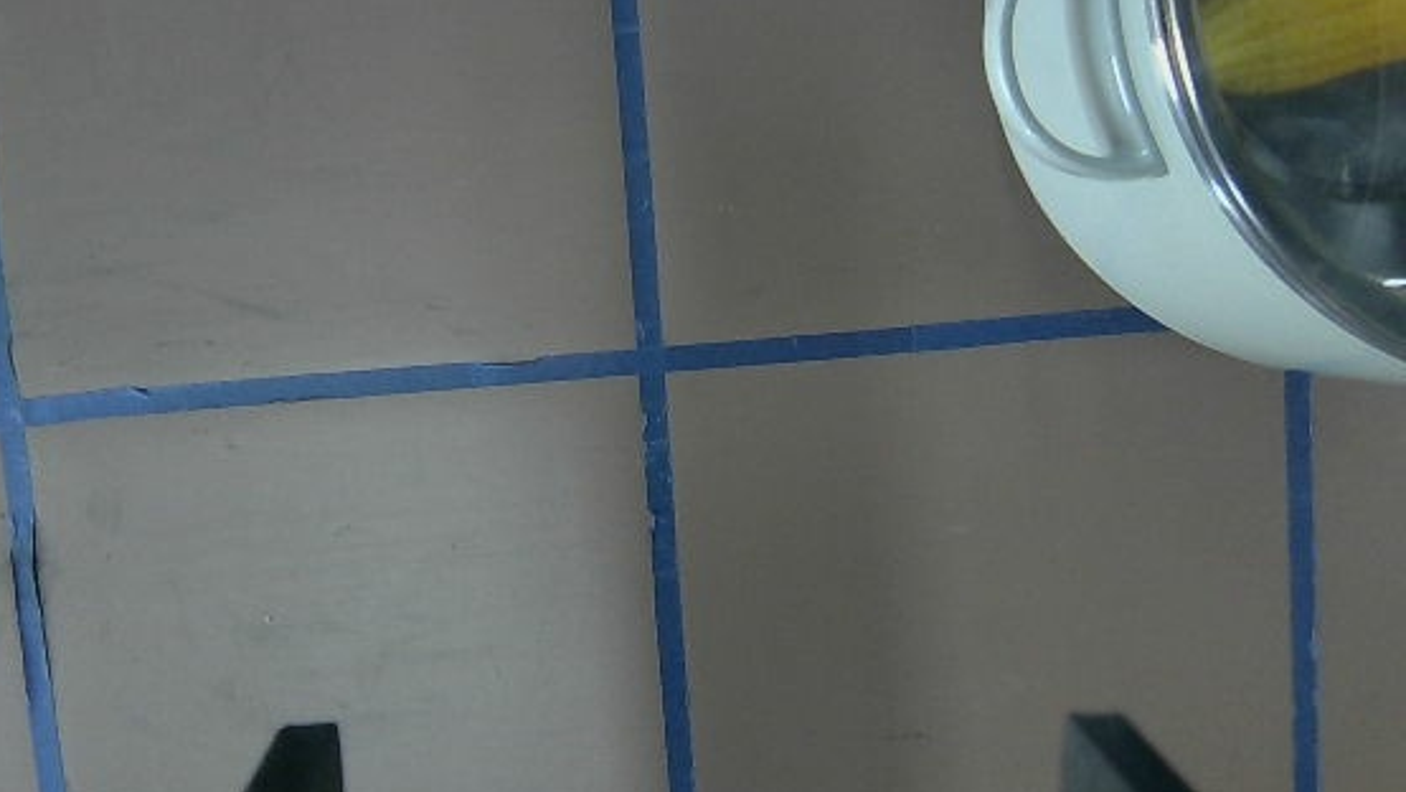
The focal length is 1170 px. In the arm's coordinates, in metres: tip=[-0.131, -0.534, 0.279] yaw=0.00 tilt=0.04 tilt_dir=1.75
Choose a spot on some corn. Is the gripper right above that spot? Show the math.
Corn: pixel (1313, 13)
Spot straight below the gripper: (640, 429)
Offset right in the picture ≈ 0.195 m
Offset up in the picture ≈ 0.134 m
Picture right, in the arm's axes = (cos(yaw), sin(yaw)) = (cos(0.00), sin(0.00)) = (1.000, 0.000)
Picture up, in the arm's axes = (-sin(yaw), cos(yaw)) = (0.000, 1.000)
Move = offset right × picture right + offset up × picture up = 0.195 × (1.000, 0.000) + 0.134 × (0.000, 1.000) = (0.195, 0.134) m
Goal = tip + move = (-0.131, -0.534) + (0.195, 0.134) = (0.064, -0.400) m
Distance to move = √(0.195² + 0.134²) = 0.237 m
Lined up (within 0.02 m)? 0.237 ≥ 0.02, so no
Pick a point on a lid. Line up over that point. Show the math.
Lid: pixel (1262, 8)
Spot straight below the gripper: (640, 429)
Offset right in the picture ≈ 0.182 m
Offset up in the picture ≈ 0.137 m
Picture right, in the arm's axes = (cos(yaw), sin(yaw)) = (cos(0.00), sin(0.00)) = (1.000, 0.000)
Picture up, in the arm's axes = (-sin(yaw), cos(yaw)) = (0.000, 1.000)
Move = offset right × picture right + offset up × picture up = 0.182 × (1.000, 0.000) + 0.137 × (0.000, 1.000) = (0.182, 0.137) m
Goal = tip + move = (-0.131, -0.534) + (0.182, 0.137) = (0.051, -0.397) m
Distance to move = √(0.182² + 0.137²) = 0.228 m
Lined up to begin with (within 0.02 m)? 0.228 ≥ 0.02, so no
